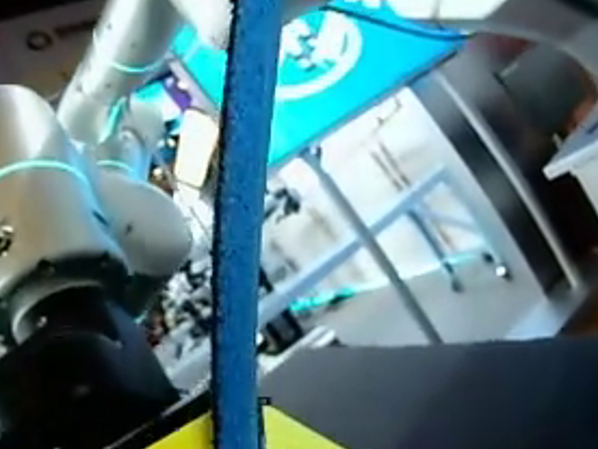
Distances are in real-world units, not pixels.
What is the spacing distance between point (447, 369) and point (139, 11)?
1.603ft

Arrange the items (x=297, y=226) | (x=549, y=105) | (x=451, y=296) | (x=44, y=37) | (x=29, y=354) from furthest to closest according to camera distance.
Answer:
1. (x=44, y=37)
2. (x=297, y=226)
3. (x=451, y=296)
4. (x=549, y=105)
5. (x=29, y=354)

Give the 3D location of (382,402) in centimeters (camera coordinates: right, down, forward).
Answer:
(9.8, 19.9, 48.7)

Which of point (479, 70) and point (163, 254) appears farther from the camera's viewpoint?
point (479, 70)

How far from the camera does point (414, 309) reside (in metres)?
1.632

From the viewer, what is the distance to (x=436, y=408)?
0.396 metres

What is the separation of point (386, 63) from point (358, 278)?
2.897 meters

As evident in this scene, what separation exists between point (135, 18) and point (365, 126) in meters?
3.481

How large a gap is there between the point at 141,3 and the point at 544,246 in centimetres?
199.3

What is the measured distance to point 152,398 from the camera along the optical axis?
0.180m

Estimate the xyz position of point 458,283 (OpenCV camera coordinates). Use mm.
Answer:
(1130, 404, 3089)

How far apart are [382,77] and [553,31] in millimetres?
1219

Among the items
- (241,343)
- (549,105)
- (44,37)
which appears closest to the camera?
(241,343)

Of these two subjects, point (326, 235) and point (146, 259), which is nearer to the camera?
point (146, 259)

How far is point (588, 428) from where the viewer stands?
230 millimetres

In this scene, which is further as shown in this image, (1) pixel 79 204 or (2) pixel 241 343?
(1) pixel 79 204

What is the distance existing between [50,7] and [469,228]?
5680mm

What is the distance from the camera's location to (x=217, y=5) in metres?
0.342

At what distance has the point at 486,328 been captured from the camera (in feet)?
6.936

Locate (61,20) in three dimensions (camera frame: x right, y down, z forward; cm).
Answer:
(-304.2, -272.8, 502.6)

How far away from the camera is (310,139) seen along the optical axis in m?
1.556

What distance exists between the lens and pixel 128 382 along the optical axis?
162mm

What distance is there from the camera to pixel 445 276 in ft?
11.143
